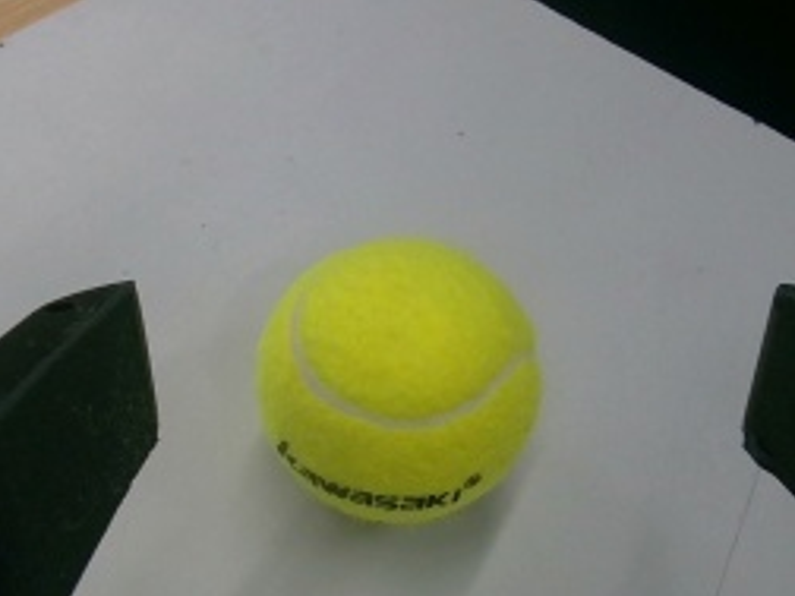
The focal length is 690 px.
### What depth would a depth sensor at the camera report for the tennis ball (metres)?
0.13 metres

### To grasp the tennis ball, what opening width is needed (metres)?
0.06 metres

